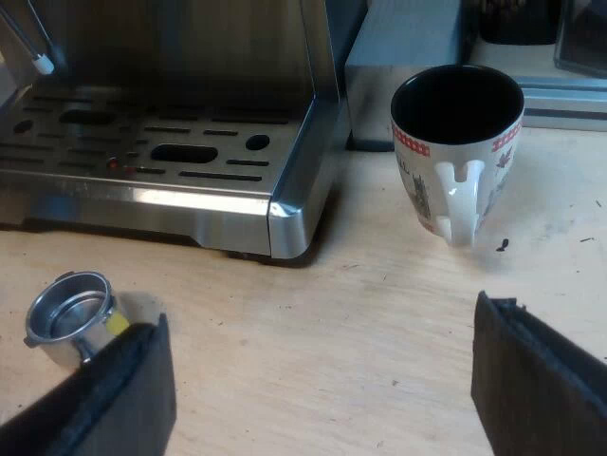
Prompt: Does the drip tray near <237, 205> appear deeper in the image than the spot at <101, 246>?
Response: no

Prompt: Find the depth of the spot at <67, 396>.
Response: 78 mm

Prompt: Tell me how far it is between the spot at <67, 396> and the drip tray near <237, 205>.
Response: 327 mm

